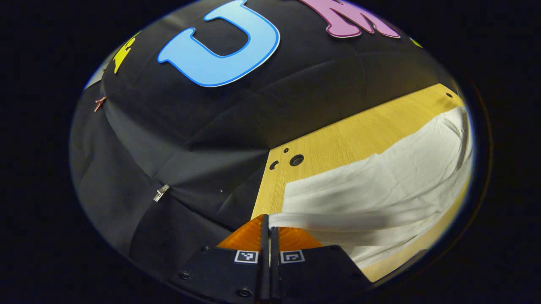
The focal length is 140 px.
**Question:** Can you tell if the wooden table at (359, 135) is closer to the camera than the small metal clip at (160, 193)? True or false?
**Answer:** true

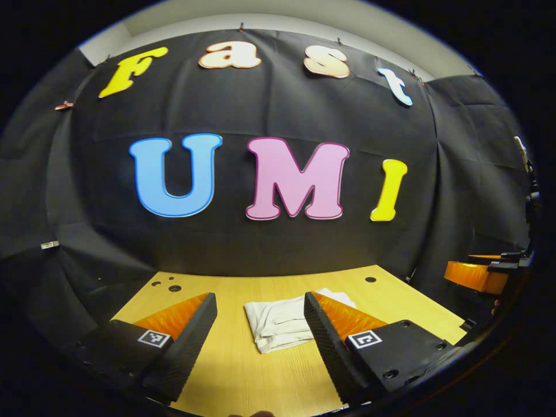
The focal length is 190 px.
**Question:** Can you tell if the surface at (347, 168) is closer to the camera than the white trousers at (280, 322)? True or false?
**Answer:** false

